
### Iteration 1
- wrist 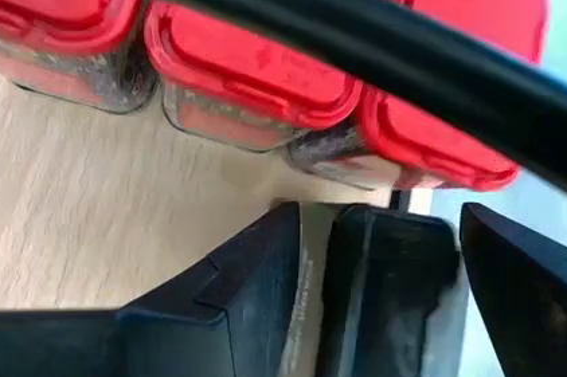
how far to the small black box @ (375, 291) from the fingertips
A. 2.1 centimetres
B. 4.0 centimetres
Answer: A.

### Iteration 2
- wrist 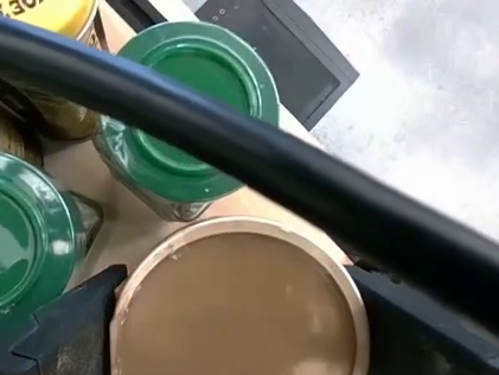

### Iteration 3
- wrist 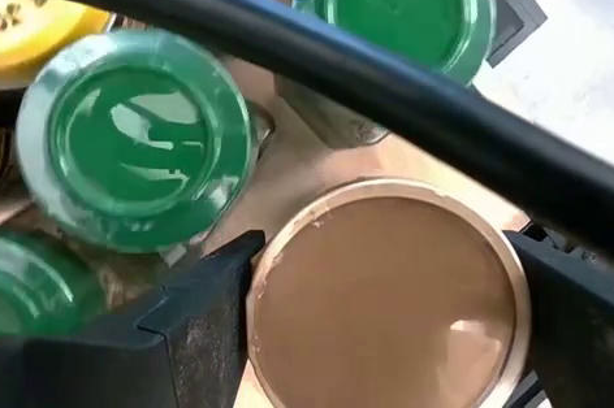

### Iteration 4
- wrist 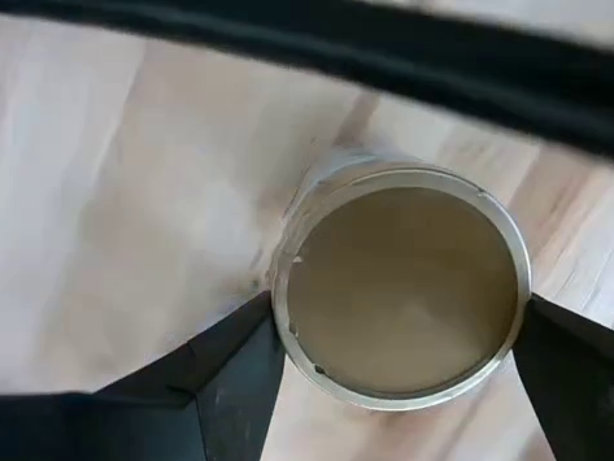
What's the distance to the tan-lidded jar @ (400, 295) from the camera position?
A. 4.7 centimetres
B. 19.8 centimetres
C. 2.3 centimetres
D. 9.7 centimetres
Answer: D.
